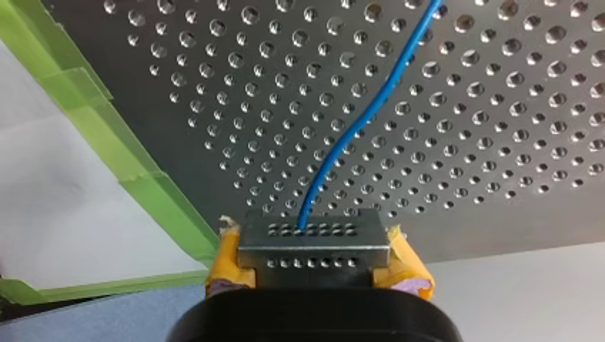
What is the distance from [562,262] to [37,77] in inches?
18.15

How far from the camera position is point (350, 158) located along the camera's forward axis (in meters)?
0.29

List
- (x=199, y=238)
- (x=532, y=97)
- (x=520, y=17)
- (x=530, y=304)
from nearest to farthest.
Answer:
(x=520, y=17) < (x=532, y=97) < (x=199, y=238) < (x=530, y=304)

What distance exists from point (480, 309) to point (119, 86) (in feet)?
1.47

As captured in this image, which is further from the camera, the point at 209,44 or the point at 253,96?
the point at 253,96

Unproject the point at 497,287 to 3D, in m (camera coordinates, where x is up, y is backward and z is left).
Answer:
(-0.113, -0.469, -0.210)

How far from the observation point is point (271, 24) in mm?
228

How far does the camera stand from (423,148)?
0.900ft

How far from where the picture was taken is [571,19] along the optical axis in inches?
8.14

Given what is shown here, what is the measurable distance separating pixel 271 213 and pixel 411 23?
0.18 metres

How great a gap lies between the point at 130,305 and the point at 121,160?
9.52 inches

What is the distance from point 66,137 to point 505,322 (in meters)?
0.49

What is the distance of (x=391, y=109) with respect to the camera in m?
0.26

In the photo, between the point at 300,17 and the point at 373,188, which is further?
the point at 373,188

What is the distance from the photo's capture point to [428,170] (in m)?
0.29

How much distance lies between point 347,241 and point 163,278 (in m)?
0.38

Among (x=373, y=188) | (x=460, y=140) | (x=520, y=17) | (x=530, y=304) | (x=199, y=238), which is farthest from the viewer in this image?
(x=530, y=304)

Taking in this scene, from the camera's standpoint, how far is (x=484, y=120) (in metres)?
0.26

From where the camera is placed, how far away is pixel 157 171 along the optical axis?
32.2cm

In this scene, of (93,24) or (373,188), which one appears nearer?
(93,24)

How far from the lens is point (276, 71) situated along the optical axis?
0.25 m

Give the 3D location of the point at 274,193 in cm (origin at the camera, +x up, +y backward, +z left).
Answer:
(-0.8, -32.3, 2.2)

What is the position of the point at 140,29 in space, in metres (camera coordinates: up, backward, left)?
(0.086, -0.240, 0.091)
